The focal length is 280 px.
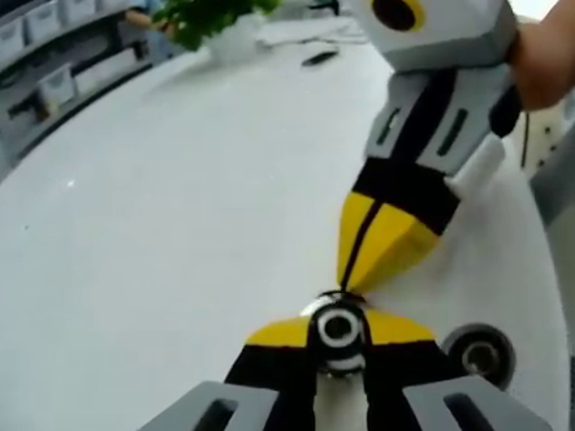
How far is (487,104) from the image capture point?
88 millimetres

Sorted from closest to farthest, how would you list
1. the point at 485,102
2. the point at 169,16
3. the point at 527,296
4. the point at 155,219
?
the point at 485,102, the point at 527,296, the point at 155,219, the point at 169,16

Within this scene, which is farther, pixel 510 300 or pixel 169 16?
pixel 169 16

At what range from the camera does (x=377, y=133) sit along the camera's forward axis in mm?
148

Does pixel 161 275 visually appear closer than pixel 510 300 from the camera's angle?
No

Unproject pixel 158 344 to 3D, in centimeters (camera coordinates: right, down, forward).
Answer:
(-8.5, 8.2, 14.9)

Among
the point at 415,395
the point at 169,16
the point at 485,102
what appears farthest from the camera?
the point at 169,16

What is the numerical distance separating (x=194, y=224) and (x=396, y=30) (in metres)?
0.199

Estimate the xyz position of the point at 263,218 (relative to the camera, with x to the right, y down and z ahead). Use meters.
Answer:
(-0.019, 0.002, 0.213)

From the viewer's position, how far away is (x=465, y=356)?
0.096 m

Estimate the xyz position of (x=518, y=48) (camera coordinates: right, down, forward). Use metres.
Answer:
(0.120, -0.088, 0.088)

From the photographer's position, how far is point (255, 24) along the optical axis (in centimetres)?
62.3

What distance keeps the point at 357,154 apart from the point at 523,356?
0.219 m

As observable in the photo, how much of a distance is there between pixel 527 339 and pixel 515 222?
0.097 m

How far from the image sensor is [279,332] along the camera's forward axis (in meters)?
0.097

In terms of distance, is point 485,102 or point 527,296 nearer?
point 485,102

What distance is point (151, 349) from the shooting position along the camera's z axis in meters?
0.146

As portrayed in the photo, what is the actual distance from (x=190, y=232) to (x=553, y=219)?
1.053 feet

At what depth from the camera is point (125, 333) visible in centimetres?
15.6

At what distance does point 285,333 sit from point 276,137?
245mm

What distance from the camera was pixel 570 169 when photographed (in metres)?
0.143

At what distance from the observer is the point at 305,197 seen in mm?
222

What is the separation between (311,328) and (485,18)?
150 millimetres
